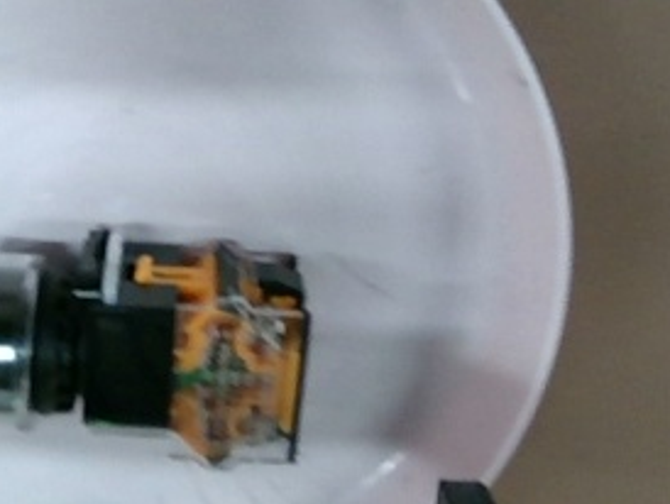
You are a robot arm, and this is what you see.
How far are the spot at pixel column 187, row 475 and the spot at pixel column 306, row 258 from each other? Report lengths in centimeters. around 5.9 cm
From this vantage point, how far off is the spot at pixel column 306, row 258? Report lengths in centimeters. around 20.1 cm
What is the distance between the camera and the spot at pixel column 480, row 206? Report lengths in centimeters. around 19.4 cm
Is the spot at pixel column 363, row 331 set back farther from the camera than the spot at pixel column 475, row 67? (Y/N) Y
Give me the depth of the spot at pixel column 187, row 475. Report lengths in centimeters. around 21.7 cm
